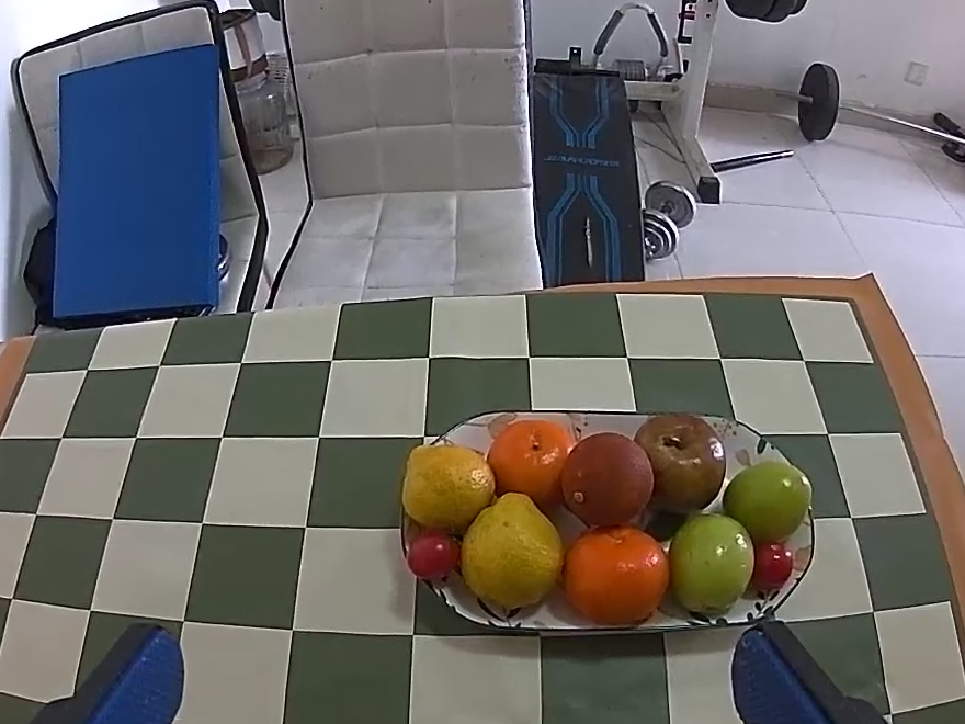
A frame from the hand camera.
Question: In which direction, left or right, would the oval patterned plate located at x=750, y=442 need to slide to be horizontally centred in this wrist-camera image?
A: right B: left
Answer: B: left

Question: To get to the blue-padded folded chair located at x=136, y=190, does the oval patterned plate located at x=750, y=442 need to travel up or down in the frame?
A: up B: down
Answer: A: up

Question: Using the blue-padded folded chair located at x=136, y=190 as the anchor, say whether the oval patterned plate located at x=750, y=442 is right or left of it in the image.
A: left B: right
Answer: B: right

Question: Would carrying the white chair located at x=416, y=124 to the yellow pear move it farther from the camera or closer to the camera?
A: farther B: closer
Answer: B: closer

